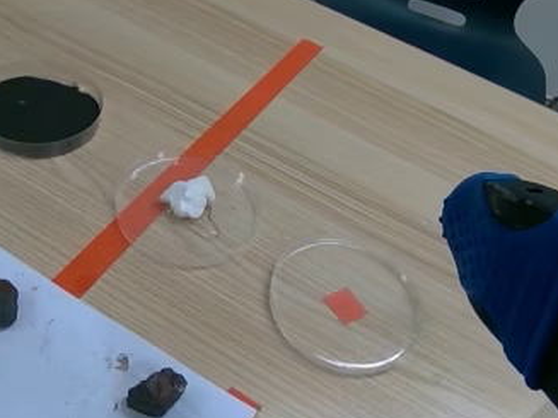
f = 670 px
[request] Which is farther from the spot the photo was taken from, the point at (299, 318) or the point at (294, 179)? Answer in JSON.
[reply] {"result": "point at (294, 179)"}
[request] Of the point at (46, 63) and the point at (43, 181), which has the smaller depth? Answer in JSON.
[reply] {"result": "point at (43, 181)"}
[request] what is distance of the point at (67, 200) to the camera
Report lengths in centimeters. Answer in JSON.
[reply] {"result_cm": 41.1}
